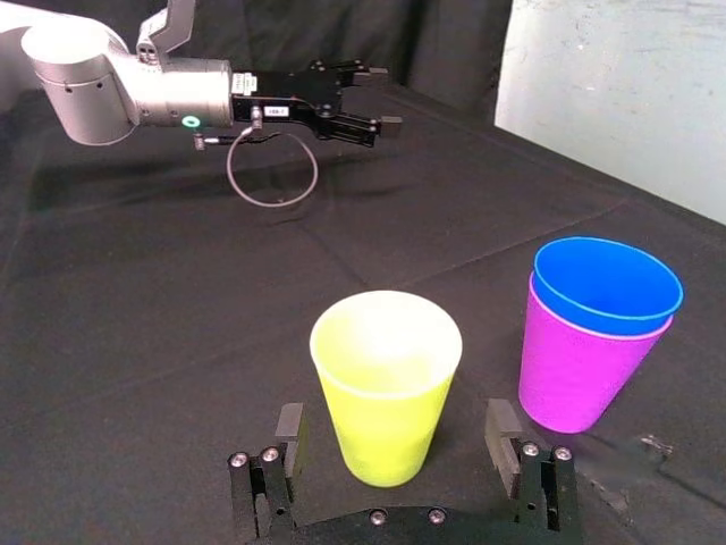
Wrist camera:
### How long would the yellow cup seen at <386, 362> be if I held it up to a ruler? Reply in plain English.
About 8.8 centimeters, I think.

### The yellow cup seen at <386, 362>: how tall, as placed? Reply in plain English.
I'd say 8.3 centimeters.

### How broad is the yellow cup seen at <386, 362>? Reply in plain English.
It's about 5.5 centimeters across.

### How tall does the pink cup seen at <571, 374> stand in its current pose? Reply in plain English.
It's 8.0 centimeters tall.

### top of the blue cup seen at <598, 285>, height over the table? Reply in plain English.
Its top is 9.3 centimeters up.

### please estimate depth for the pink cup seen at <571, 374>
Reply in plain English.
It's 21.1 centimeters away.

